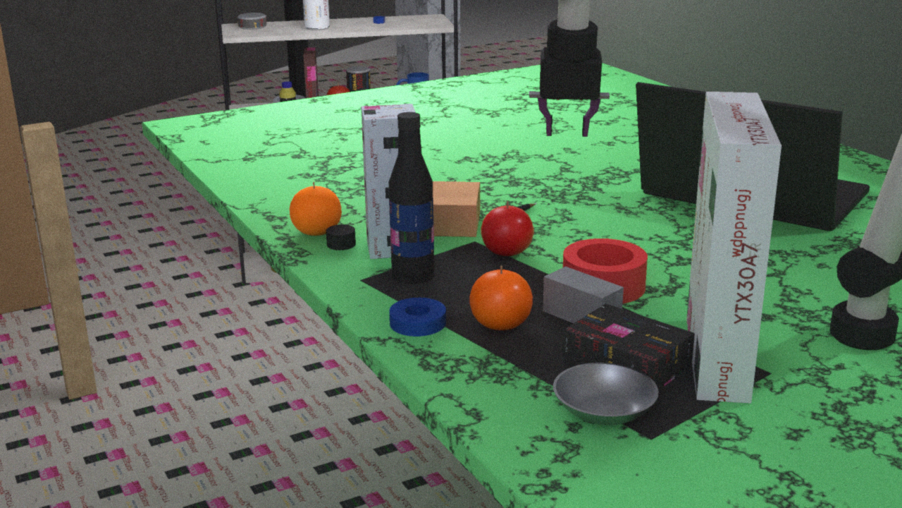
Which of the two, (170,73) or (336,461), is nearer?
(336,461)

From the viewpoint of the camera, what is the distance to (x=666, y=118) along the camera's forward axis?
168.6 cm

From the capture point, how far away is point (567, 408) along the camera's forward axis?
3.721ft

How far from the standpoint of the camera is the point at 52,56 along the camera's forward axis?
478.7 centimetres

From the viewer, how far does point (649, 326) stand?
49.55 inches

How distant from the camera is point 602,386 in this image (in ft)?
3.939

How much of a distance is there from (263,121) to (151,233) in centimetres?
171.1

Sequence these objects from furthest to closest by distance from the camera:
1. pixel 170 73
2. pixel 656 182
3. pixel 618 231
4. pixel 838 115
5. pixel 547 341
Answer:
pixel 170 73 → pixel 656 182 → pixel 618 231 → pixel 838 115 → pixel 547 341

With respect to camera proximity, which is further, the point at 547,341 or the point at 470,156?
the point at 470,156

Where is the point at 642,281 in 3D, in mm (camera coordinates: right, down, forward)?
(254, 36, 1423)

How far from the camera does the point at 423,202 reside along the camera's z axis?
143.4 centimetres

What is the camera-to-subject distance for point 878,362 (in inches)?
49.77

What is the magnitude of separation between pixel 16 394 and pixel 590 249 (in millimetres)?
1882

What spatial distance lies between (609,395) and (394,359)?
0.860ft

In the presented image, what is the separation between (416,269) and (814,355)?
526 mm

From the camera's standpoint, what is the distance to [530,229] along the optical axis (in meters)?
1.535

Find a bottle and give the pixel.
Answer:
(411, 207)

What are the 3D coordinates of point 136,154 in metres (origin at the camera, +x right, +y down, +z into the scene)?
(-1.351, -0.428, 4.605)
